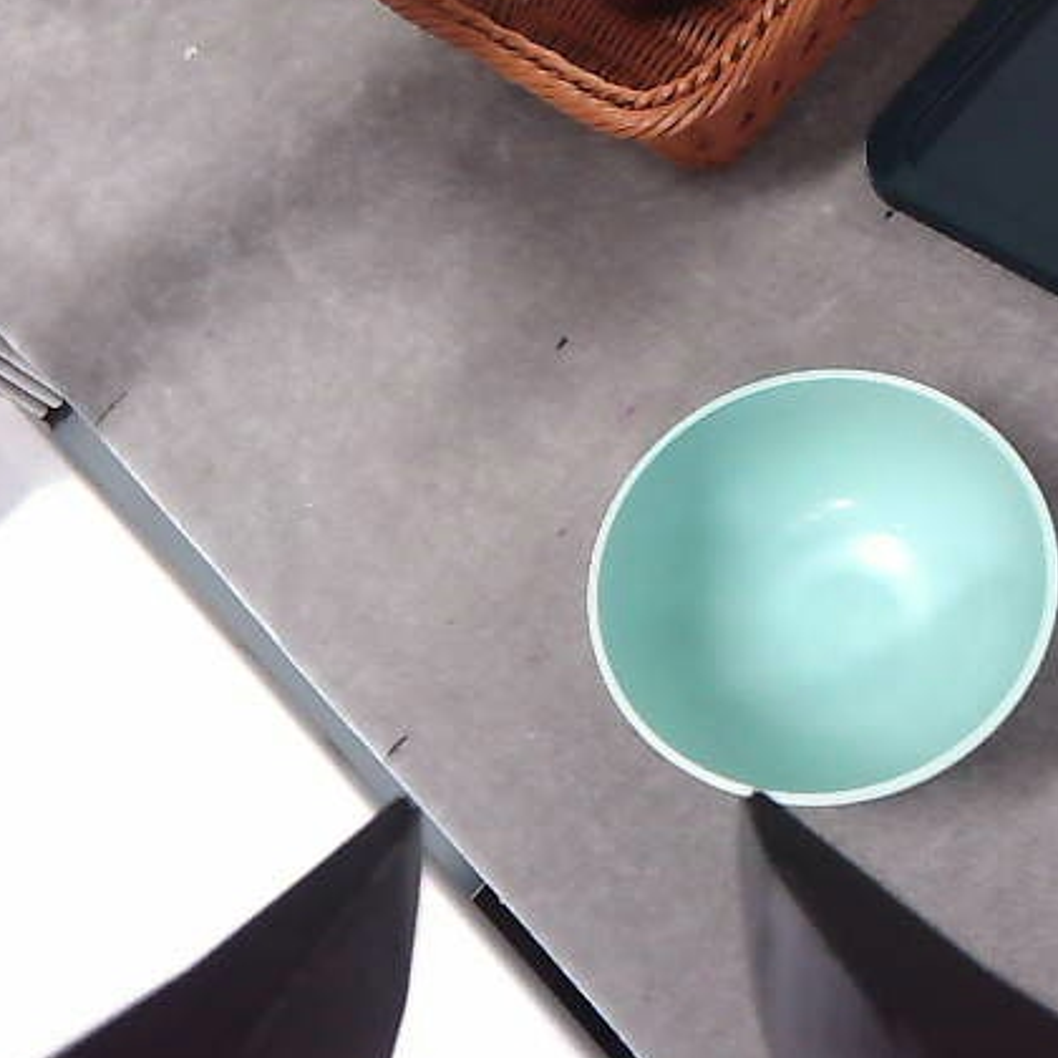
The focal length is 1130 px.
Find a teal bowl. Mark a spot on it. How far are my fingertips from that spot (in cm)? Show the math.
Where the fingertips would meet: at (583, 833), depth ≈ 12.3 cm
Teal bowl: at (824, 570), depth ≈ 34.9 cm
Ahead = object depth - fingertip depth = 34.9 - 12.3 = 22.6 cm
Right of the fingertips ≈ 7.6 cm
Down from the fingertips ≈ -2.7 cm
Straight-line distance = √(ahead² + right² + down²) = √(22.6² + 7.6² + (-2.7)²) = 24.0 cm
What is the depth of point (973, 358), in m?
0.359
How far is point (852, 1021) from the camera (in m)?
0.084
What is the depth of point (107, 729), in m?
0.428
